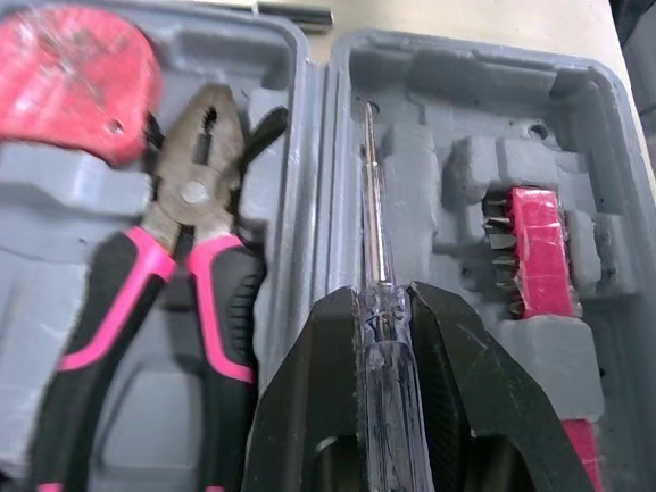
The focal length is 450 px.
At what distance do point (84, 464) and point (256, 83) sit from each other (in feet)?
0.44

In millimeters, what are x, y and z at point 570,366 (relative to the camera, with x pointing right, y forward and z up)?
(71, 128, -35)

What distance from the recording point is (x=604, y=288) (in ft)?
0.48

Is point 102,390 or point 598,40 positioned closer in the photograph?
point 102,390

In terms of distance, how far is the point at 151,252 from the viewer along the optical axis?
0.424 feet

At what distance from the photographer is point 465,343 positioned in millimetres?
70

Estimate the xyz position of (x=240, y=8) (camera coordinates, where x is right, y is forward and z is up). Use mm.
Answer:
(-36, 190, 99)

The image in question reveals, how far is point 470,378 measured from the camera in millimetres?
63

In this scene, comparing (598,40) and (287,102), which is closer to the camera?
(287,102)

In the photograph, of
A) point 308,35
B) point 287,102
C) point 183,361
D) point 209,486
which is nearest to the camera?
point 209,486

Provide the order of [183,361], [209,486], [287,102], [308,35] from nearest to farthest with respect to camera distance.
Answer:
1. [209,486]
2. [183,361]
3. [287,102]
4. [308,35]

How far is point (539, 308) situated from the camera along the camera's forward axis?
0.14 m

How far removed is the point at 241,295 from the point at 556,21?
19.4 cm

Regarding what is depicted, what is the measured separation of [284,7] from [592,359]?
6.92 inches

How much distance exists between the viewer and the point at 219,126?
0.15 metres

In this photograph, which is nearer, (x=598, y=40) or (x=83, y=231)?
(x=83, y=231)

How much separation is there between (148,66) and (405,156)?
93 millimetres

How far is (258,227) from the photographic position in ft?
0.46

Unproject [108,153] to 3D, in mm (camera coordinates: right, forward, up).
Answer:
(-70, 145, 29)

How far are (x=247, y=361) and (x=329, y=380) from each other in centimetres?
6.6

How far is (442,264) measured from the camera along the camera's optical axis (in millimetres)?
152

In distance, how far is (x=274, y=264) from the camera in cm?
13.5

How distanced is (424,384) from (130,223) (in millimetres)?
108
